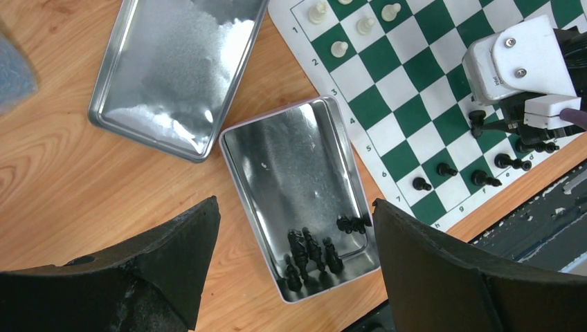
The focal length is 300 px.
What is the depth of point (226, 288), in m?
0.347
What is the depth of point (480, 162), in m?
0.364
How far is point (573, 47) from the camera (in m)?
0.218
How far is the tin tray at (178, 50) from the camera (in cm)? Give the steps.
True span ≈ 12.3 cm
Opposite edges: (110, 38), (237, 83)
Span in the image = √((237 - 110)² + (83 - 38)²) = 135 px
Depth = focal length · true span / span in the image = 300 · 12.3 / 135 = 27.3 cm
